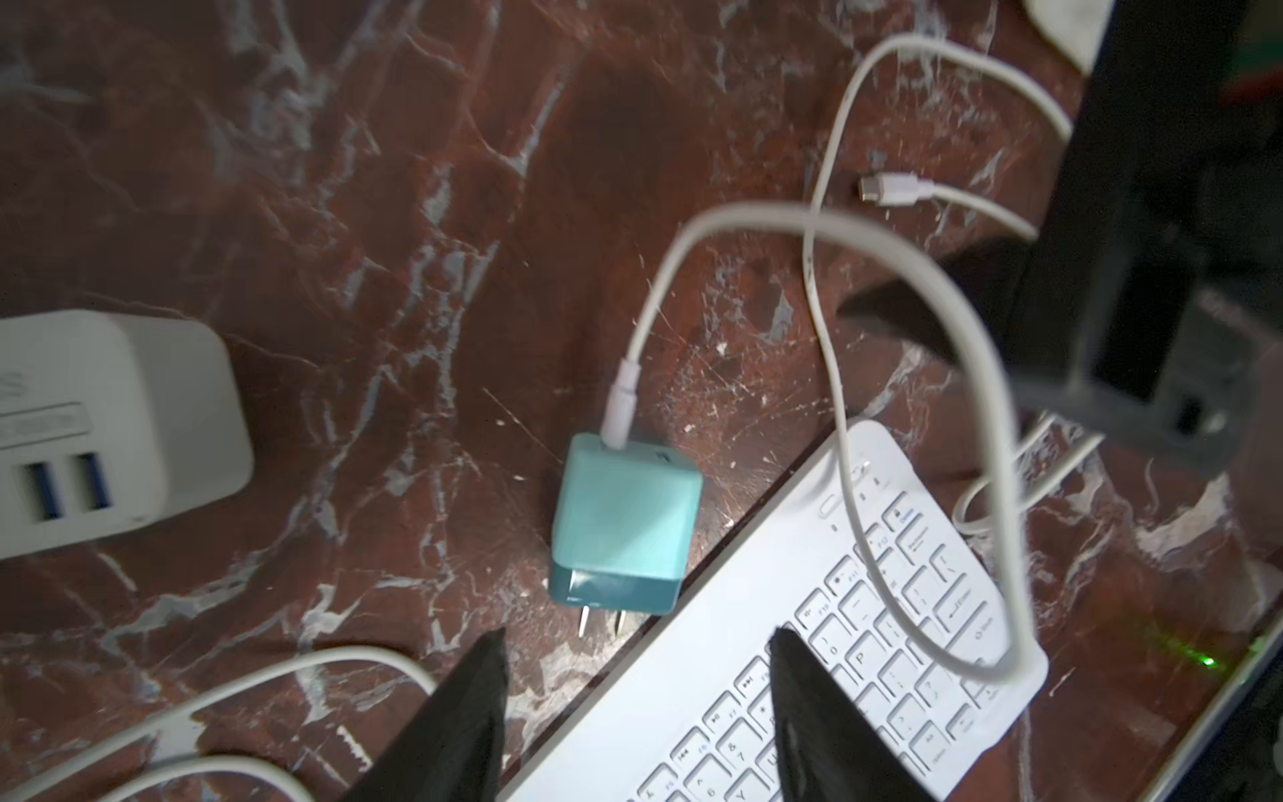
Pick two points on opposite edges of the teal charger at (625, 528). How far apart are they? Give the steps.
Actual size ≈ 4.1 cm
Endpoints: (554, 513), (690, 542)
Apparent size = sqrt((690 - 554)^2 + (542 - 513)^2) = 139 px
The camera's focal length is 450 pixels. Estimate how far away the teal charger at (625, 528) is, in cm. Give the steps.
Depth = focal length * actual size / apparent size = 450 * 4.1 / 139 = 13.3 cm
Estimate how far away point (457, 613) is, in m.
0.151
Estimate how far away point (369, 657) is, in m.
0.143
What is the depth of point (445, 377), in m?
0.146
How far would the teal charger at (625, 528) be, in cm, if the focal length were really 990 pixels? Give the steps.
Depth = focal length * actual size / apparent size = 990 * 4.1 / 139 = 29.2 cm
